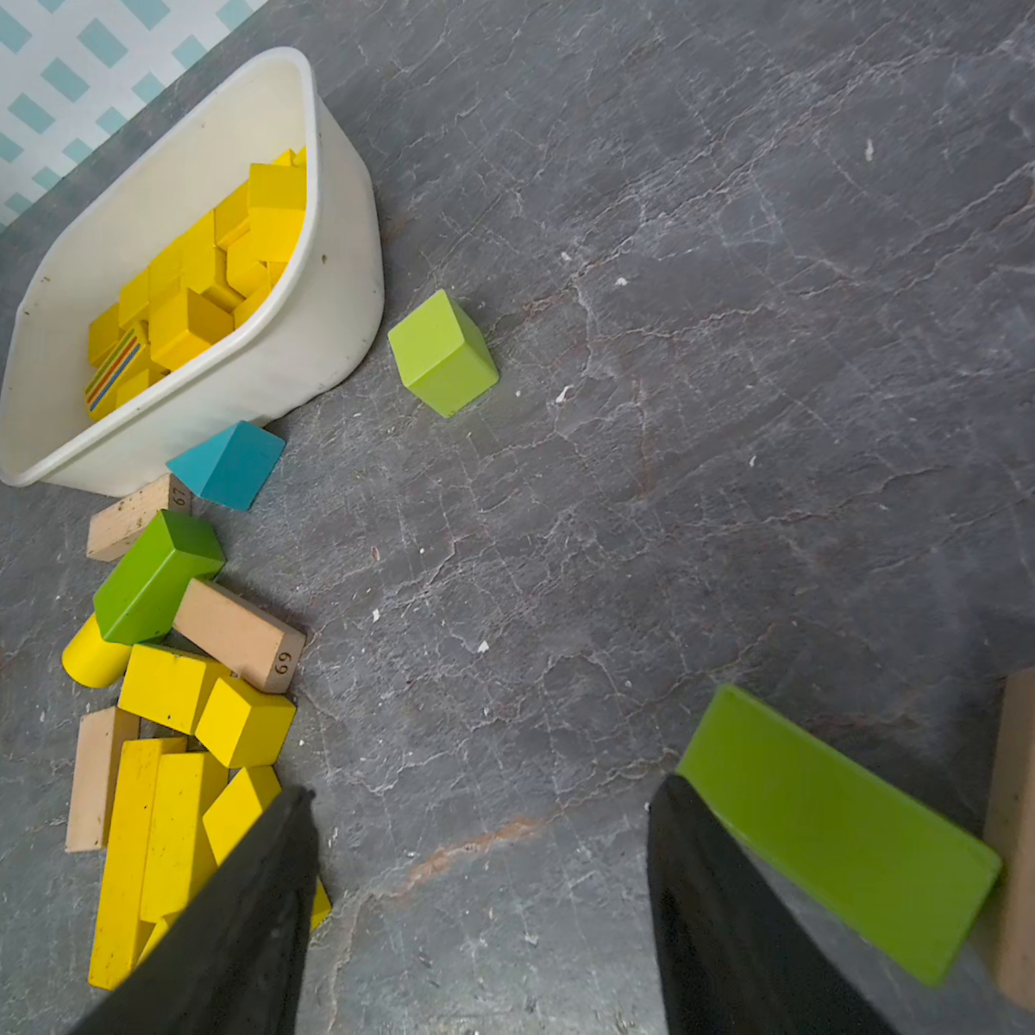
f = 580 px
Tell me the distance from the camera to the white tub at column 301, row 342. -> Roughly 25.4 centimeters
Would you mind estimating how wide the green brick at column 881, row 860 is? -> Roughly 2.8 centimeters
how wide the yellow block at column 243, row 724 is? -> Roughly 3.5 centimeters
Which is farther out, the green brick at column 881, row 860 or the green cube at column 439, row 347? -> The green cube
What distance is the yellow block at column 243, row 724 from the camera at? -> Roughly 23.2 centimeters
